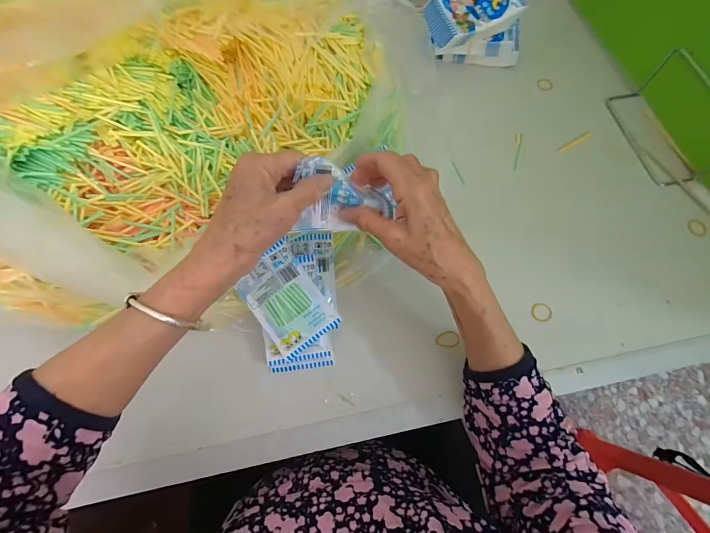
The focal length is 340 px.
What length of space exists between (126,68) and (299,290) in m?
0.358

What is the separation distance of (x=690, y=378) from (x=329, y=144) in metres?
1.040

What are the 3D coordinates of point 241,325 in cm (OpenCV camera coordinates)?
(-12.0, 6.2, 36.3)

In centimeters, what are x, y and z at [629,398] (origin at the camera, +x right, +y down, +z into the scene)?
(66.7, 32.1, 83.4)

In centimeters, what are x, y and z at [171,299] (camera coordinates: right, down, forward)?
(-12.1, 2.2, 22.7)

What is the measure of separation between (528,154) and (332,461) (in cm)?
45.7

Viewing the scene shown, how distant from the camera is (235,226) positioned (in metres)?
0.232

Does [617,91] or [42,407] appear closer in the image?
[42,407]

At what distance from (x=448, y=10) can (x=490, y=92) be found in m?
0.118

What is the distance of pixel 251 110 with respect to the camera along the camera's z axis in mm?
430

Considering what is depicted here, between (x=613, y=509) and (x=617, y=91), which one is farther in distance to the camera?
(x=617, y=91)

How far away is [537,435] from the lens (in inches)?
10.95

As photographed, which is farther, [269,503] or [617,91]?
[617,91]

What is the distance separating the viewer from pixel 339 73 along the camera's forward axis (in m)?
0.454

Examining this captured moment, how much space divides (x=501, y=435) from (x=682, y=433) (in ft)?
2.757

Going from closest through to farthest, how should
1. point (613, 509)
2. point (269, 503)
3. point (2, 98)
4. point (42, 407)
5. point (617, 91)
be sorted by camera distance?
point (42, 407), point (613, 509), point (269, 503), point (2, 98), point (617, 91)

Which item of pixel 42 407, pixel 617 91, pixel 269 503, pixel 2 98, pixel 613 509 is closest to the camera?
pixel 42 407

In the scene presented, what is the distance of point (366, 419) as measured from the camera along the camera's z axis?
13.47 inches

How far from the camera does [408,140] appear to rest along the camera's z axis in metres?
0.448

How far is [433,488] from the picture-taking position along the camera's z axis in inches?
14.19

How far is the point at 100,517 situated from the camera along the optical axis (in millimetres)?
459

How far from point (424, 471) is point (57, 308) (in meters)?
0.415

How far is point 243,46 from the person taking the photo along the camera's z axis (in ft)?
1.500
